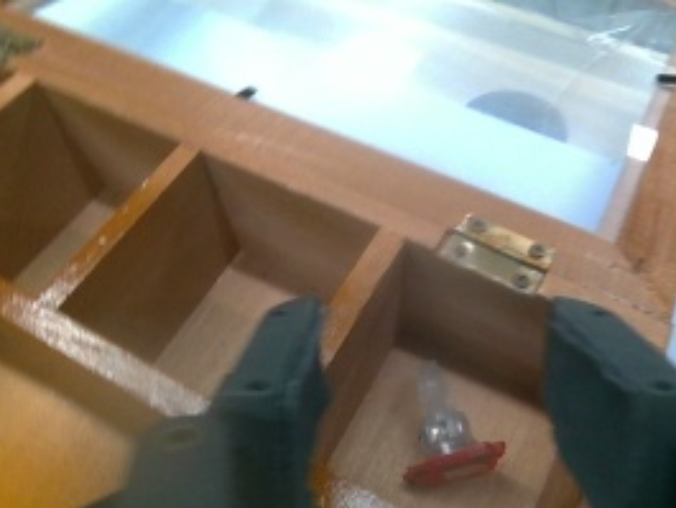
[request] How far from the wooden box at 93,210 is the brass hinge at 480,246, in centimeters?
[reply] 14.8 centimeters
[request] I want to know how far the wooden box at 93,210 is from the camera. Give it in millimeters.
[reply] 202 millimeters
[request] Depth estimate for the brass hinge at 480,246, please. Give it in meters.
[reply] 0.136 meters
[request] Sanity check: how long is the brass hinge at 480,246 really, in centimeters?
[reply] 2.5 centimeters
